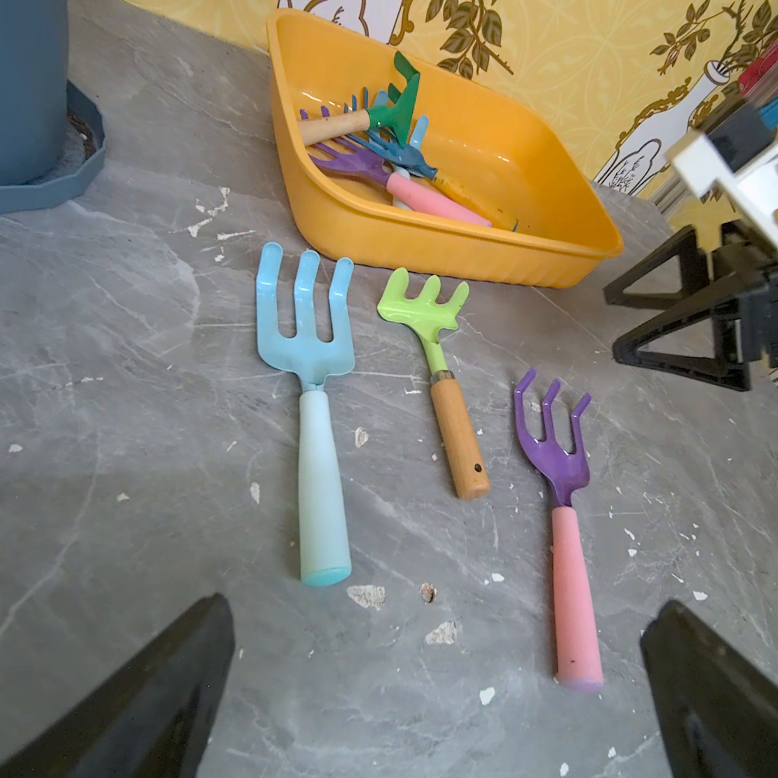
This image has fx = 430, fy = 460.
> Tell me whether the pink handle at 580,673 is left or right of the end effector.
Right, judging by the image.
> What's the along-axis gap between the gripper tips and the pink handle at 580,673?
Around 87 mm to go.
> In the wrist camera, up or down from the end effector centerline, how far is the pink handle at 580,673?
I'd say 165 mm down.
